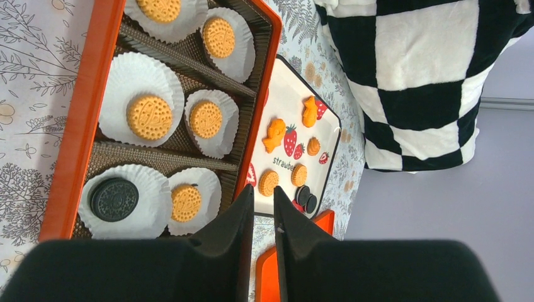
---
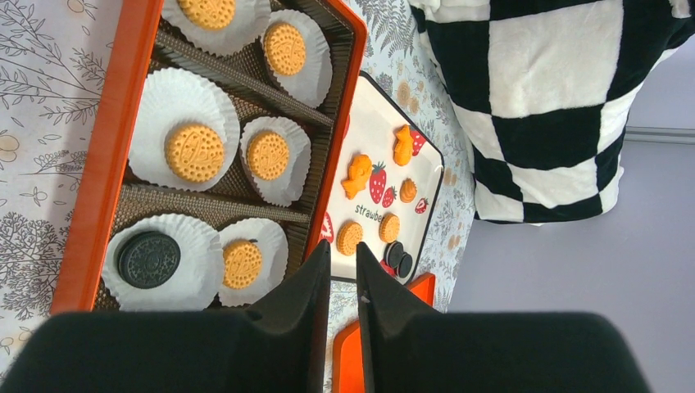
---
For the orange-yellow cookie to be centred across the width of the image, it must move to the right.
